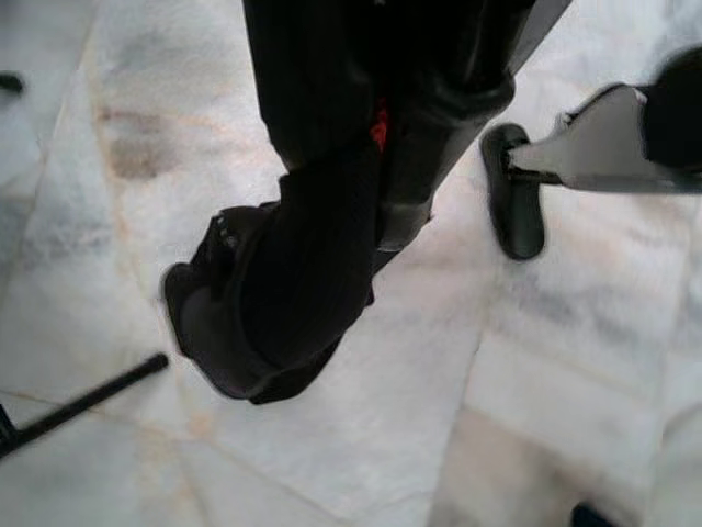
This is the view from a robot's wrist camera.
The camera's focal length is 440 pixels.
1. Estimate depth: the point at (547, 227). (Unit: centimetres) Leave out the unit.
63.8
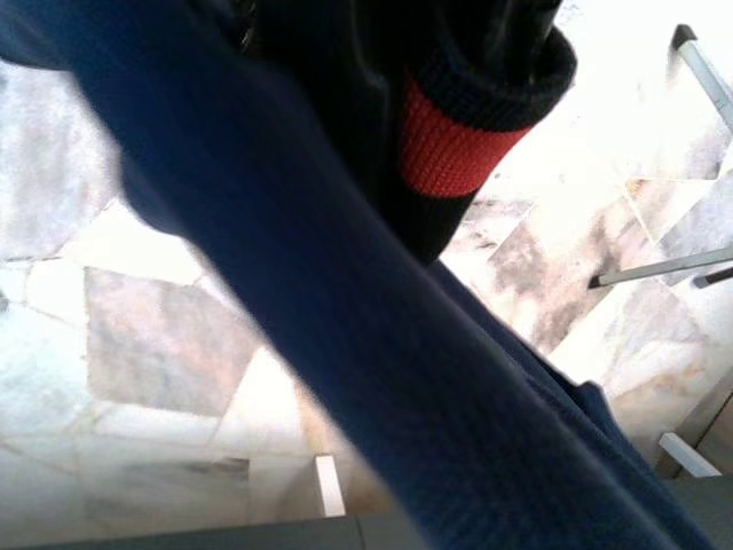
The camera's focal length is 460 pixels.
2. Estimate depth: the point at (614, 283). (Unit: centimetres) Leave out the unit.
94.1
